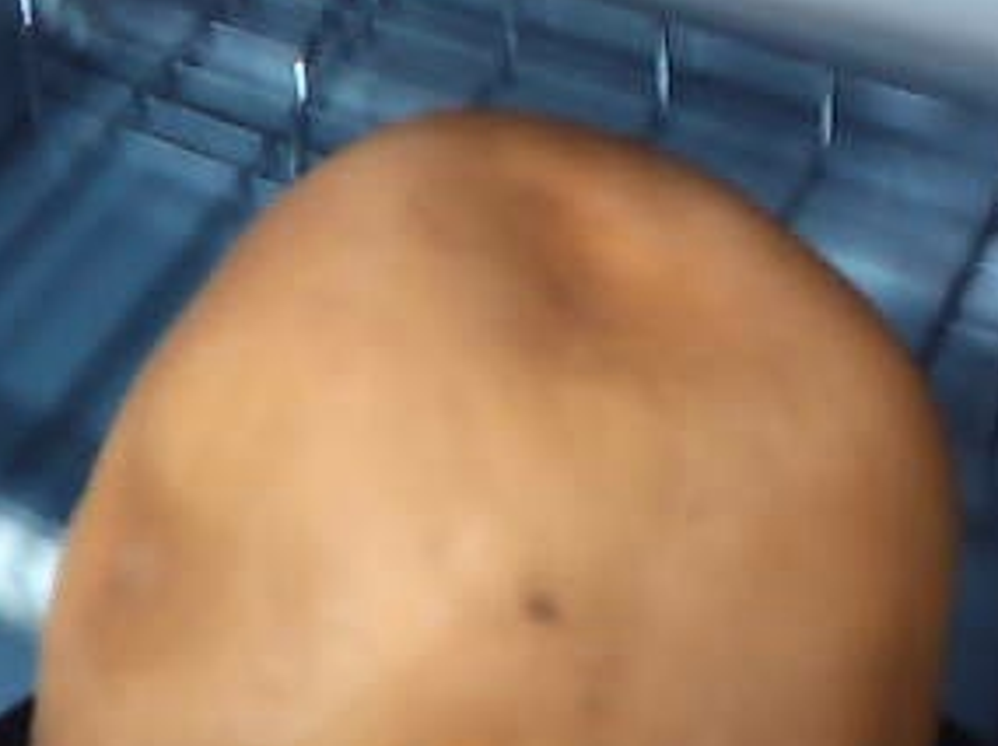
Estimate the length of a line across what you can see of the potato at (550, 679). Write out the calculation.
True span: about 5.6 cm
Edges: (40, 675), (937, 683)
Span in the image = sqrt((937 - 40)^2 + (683 - 675)^2) = 897 px
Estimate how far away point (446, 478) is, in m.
0.09
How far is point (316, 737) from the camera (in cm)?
8.4
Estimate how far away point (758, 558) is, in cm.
8.8
